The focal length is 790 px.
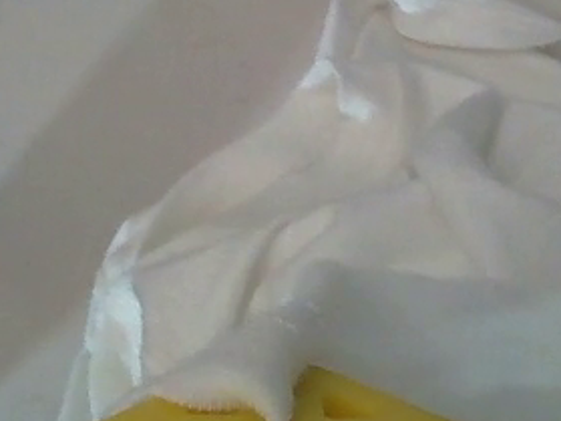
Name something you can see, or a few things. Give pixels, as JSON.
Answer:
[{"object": "t-shirt", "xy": [501, 182]}]

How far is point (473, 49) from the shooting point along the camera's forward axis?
312mm

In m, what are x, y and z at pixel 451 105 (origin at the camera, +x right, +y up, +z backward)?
(0.059, 0.036, -0.271)

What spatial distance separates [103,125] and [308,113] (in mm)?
166

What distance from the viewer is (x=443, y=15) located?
31.6 centimetres

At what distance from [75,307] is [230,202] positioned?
0.136 meters

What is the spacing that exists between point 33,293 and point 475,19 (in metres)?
0.262

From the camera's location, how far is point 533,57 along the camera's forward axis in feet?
0.978

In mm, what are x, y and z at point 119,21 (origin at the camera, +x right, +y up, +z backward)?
(-93, 110, -449)

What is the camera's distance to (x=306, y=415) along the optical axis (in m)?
0.079

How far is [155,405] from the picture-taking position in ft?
0.268

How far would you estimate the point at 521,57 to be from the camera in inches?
11.83

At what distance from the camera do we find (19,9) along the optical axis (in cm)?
50.7

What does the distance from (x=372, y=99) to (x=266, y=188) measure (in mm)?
52

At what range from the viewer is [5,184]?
18.01 inches
